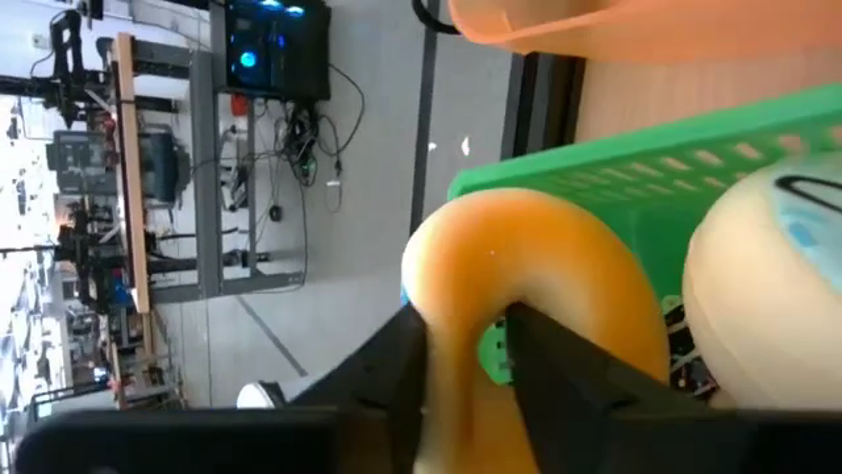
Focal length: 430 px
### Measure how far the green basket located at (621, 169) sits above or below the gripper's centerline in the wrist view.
0.035 m up

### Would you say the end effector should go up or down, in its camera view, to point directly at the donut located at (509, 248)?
up

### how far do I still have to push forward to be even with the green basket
0.017 m

